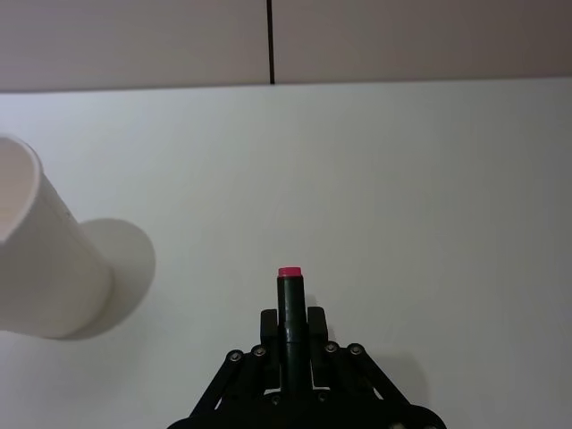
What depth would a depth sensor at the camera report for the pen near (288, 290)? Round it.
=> 15 cm
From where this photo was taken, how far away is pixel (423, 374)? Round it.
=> 22 cm
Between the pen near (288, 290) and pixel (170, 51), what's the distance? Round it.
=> 27 cm
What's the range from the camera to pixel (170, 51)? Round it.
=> 32 cm
